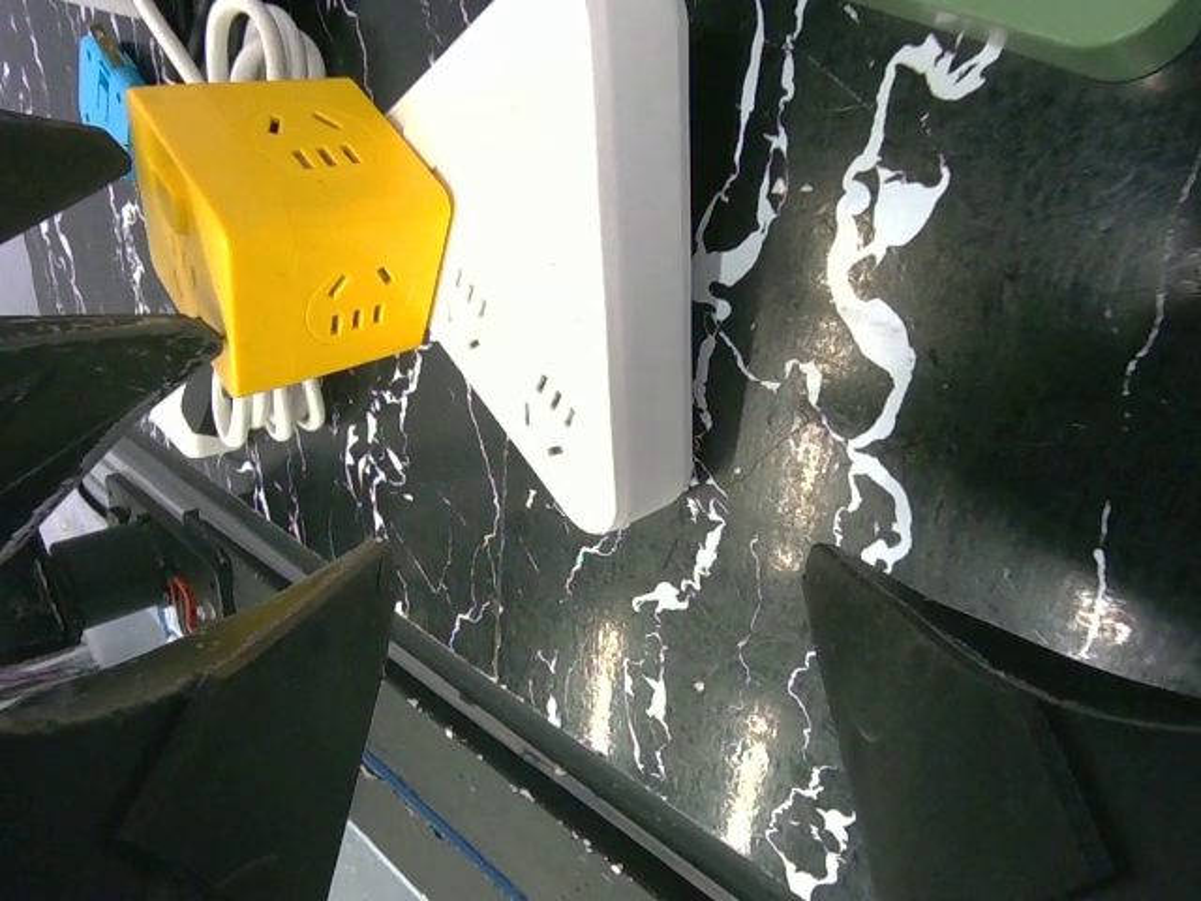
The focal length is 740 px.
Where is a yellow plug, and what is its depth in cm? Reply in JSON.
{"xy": [297, 220], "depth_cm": 16.9}
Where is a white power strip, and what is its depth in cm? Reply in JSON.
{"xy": [548, 117], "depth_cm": 15.9}
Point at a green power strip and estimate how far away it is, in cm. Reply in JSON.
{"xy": [1098, 38], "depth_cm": 11.1}
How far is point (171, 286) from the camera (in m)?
0.205
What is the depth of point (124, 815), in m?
0.065
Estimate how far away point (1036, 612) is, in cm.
16.2
